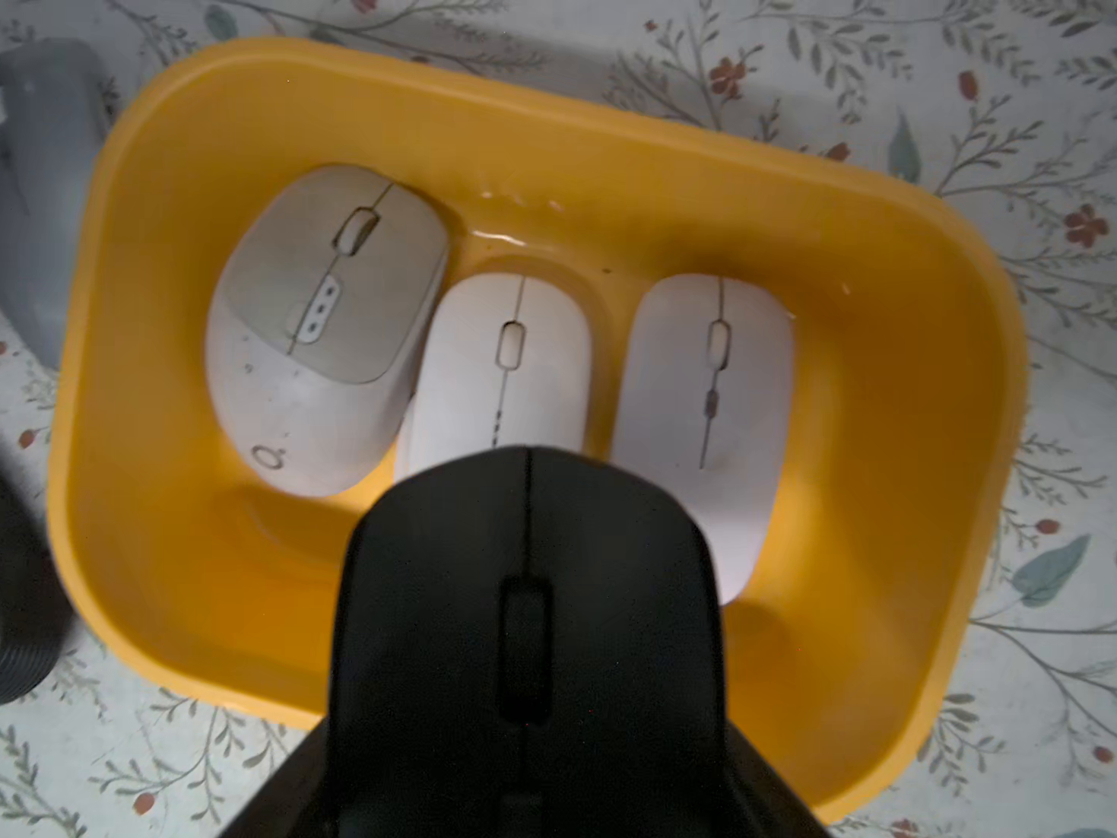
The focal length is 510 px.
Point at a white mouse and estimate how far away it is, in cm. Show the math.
Position in the image: (712, 340)
Endpoints: (616, 422), (784, 451)
Size in pixels = √((784 − 616)² + (451 − 422)²) = 170 px
Real size ≈ 5.7 cm
Depth = focal length × real size / size in pixels = 510 × 5.7 / 170 = 17.1 cm
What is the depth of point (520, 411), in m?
0.168
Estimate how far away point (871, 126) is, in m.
0.190
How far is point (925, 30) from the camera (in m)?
0.187
